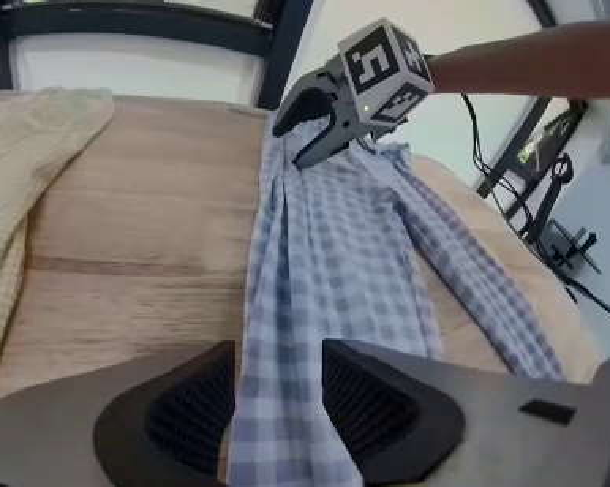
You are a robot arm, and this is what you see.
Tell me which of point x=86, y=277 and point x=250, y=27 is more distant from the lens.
point x=250, y=27

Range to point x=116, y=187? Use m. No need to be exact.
about 0.17 meters

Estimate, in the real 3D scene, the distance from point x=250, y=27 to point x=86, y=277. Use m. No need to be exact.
about 0.76 meters

